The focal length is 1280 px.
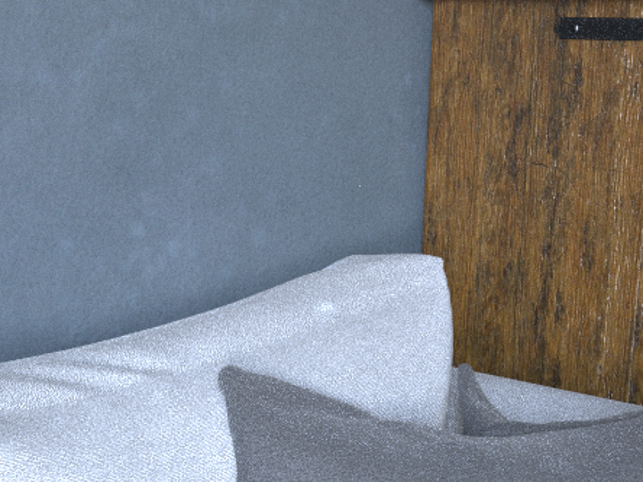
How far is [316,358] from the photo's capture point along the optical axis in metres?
1.43

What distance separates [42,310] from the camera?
1525 mm

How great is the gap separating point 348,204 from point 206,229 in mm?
318

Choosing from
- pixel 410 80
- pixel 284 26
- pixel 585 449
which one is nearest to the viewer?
pixel 585 449

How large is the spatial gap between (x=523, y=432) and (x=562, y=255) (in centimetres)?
55

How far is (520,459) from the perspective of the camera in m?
1.26

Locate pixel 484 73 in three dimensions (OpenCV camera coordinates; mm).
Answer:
(247, -257, 2018)

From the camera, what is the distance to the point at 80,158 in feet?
5.06

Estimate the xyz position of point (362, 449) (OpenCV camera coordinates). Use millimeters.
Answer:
(39, 200, 1231)

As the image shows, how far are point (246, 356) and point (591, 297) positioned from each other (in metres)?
0.74

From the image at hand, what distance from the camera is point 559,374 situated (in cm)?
200

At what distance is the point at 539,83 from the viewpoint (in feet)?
6.44

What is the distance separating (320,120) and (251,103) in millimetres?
159

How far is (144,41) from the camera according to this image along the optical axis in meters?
1.60

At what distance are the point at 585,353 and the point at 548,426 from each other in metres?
0.51

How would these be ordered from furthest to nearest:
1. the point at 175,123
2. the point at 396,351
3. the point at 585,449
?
1. the point at 175,123
2. the point at 396,351
3. the point at 585,449

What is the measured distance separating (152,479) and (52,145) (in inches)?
19.9

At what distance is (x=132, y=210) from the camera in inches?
63.9

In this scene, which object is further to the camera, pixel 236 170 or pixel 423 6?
pixel 423 6

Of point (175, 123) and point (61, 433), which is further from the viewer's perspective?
point (175, 123)

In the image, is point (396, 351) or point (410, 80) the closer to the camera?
point (396, 351)

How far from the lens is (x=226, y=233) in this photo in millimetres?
1771

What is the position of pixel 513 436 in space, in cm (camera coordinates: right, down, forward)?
(21, 22, 144)
